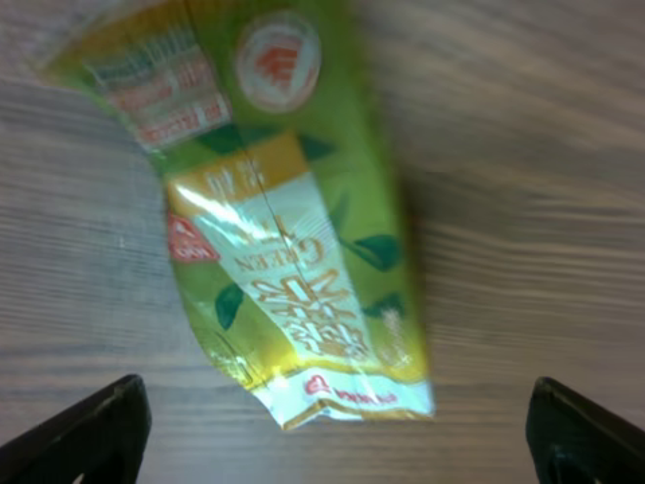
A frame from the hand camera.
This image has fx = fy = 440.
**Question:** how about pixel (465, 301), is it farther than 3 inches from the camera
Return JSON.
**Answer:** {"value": true}

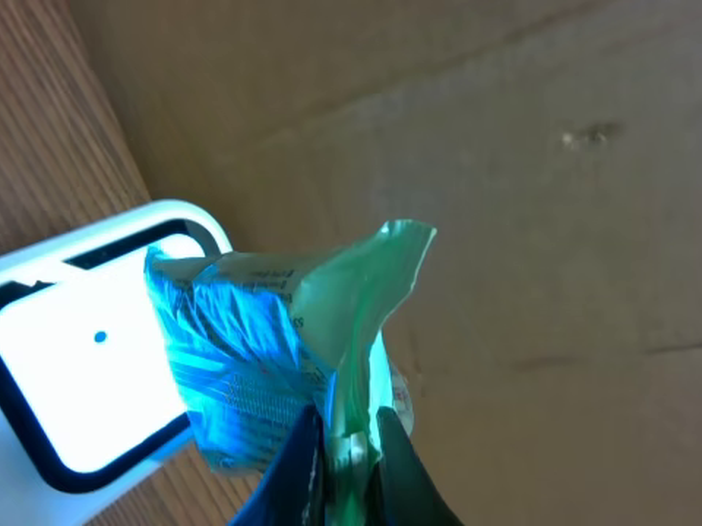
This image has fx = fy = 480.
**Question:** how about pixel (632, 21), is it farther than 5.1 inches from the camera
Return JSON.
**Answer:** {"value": true}

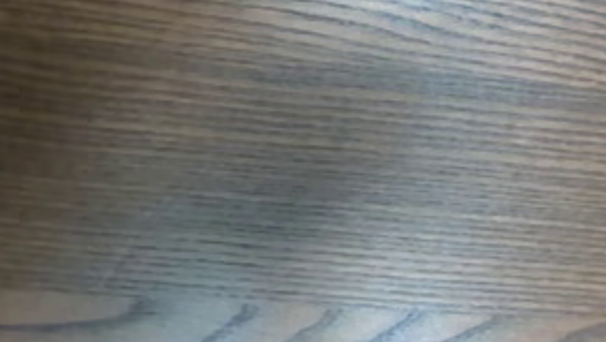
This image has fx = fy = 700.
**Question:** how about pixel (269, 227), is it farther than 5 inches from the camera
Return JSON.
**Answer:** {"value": true}

